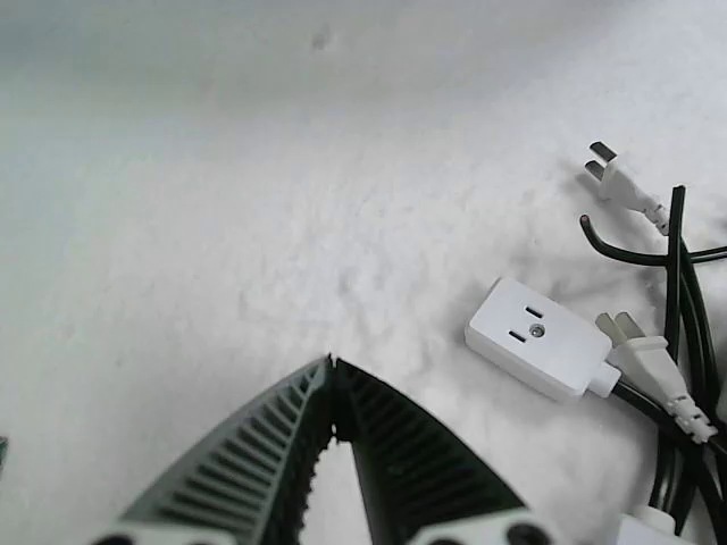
> How far into the scene is the smaller white two-prong plug at (x=624, y=191), counting from the camera? Round it. Use a full sentence.
From the lens, the smaller white two-prong plug at (x=624, y=191) is about 23 cm away.
> From this vantage point, how far off is the spot at pixel (x=541, y=186)? Round it. Use a full sentence.
The distance between the lens and the spot at pixel (x=541, y=186) is 26 cm.
> How far is the smaller white two-prong plug at (x=624, y=191) located from the spot at pixel (x=399, y=528)? Round it. Use a full sentence.
The estimated distance from the spot at pixel (x=399, y=528) to the smaller white two-prong plug at (x=624, y=191) is 20 cm.
> How far is the spot at pixel (x=563, y=470) from the white rectangular plastic outlet socket at (x=534, y=338)? Round it. Use a full sentence.
The distance of the spot at pixel (x=563, y=470) from the white rectangular plastic outlet socket at (x=534, y=338) is about 5 cm.
> How far apart are the spot at pixel (x=541, y=186) and the spot at pixel (x=573, y=492) in real space, point to point? Round it. Use a full sentence.
From the spot at pixel (x=541, y=186) to the spot at pixel (x=573, y=492) it is 14 cm.
> Please tell me the depth of the white rectangular plastic outlet socket at (x=534, y=338) as seen from the camera. Round it. Use a full sentence.
The z-distance from the camera to the white rectangular plastic outlet socket at (x=534, y=338) is 20 cm.
> How far from the camera would you say the spot at pixel (x=65, y=511) is? Round it. Use a full sentence.
The range from the camera to the spot at pixel (x=65, y=511) is 21 cm.
